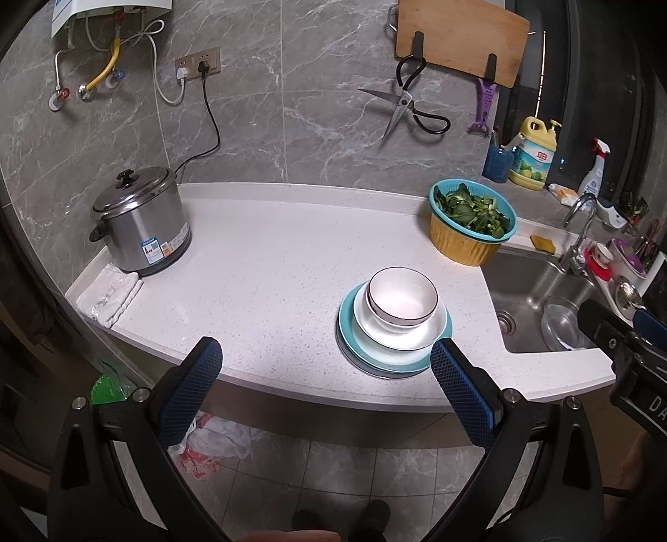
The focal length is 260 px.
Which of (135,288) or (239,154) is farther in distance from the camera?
(239,154)

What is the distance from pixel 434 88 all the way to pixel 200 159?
2.493 ft

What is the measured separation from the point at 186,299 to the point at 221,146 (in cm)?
50.6

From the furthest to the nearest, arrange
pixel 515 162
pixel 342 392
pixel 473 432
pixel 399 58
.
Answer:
pixel 515 162 > pixel 399 58 > pixel 342 392 > pixel 473 432

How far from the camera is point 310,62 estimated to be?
520mm

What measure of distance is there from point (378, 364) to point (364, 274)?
23.7cm

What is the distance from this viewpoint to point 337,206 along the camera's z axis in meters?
0.794

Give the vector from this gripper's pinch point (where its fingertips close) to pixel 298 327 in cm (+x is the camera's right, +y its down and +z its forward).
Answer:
(-5.1, 7.8, 33.9)

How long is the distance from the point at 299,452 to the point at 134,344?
86.8cm

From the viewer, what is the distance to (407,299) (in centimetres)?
41.0

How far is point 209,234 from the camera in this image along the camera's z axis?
0.685 m

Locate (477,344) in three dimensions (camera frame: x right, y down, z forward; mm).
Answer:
(300, 153, 431)

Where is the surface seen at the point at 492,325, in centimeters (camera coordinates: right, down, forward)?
(35.7, 12.6, 46.1)

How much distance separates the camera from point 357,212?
30.23 inches

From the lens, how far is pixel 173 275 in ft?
1.856

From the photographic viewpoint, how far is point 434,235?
25.31 inches

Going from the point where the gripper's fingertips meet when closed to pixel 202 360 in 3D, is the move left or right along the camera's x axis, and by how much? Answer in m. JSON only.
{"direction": "left", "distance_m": 0.050}

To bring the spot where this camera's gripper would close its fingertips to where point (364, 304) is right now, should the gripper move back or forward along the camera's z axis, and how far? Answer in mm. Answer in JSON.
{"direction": "forward", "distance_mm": 276}

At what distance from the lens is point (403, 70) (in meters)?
0.486

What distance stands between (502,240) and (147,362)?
93.1cm

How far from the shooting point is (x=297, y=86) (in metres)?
0.571

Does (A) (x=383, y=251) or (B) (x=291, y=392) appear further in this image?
(A) (x=383, y=251)

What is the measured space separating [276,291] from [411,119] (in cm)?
56.0

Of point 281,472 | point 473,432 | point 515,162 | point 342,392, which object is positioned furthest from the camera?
point 281,472

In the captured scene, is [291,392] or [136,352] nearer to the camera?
[291,392]

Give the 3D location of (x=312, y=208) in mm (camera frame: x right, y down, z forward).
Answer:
(-42, -181, 783)

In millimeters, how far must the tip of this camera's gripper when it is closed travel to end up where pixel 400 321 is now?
262
